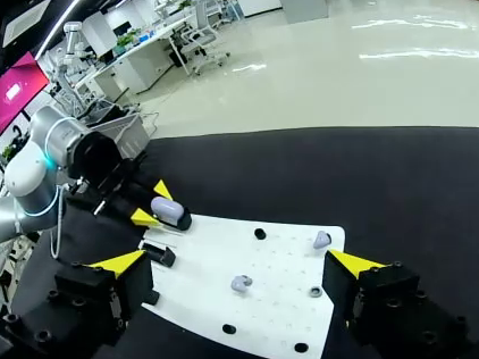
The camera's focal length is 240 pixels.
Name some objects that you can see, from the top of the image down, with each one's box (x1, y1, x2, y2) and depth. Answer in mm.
- white desk: [74, 16, 191, 101], 3326 mm
- gray cylindrical object: [31, 107, 89, 167], 317 mm
- gray plastic part: [151, 197, 185, 225], 310 mm
- gray plastic part: [313, 231, 331, 250], 222 mm
- gray plastic part: [230, 275, 253, 293], 241 mm

